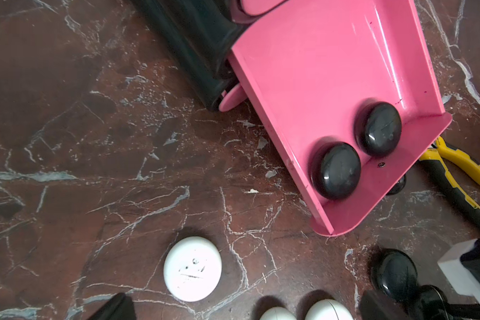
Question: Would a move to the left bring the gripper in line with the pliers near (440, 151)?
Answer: No

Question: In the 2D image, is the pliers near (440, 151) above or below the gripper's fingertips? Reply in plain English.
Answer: In the 2D image, the pliers near (440, 151) is above the gripper's fingertips.

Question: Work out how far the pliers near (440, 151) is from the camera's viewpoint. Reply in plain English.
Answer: Looking through the camera, the pliers near (440, 151) are about 28.7 centimeters away.

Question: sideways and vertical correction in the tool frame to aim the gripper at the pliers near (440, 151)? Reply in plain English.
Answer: To center the pliers near (440, 151) on the tool axis, the gripper moves 23.3 centimeters right and 2.7 centimeters down.

